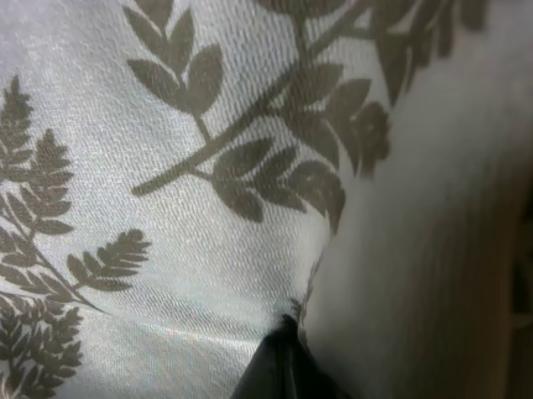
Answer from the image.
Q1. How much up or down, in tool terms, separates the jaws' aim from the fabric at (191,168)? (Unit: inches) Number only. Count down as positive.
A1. -1.7

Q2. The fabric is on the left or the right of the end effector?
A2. left

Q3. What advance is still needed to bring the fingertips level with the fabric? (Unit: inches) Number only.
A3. 0.7

